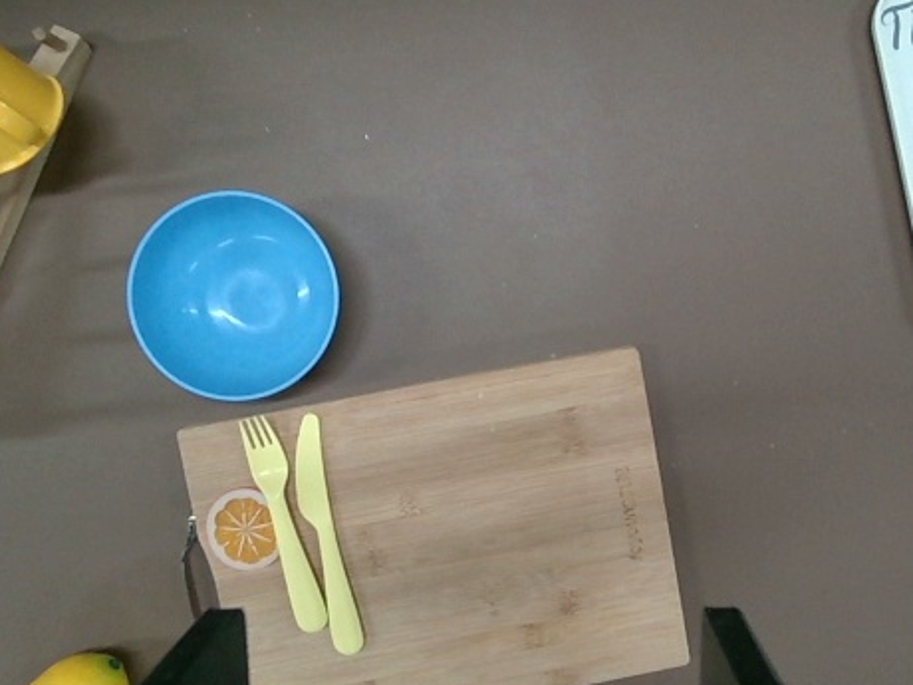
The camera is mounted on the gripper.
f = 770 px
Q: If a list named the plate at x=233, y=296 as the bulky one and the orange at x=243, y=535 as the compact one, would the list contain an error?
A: No.
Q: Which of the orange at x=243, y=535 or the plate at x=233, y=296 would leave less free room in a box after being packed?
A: The plate.
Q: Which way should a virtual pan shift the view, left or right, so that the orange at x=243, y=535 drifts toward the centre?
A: Left.
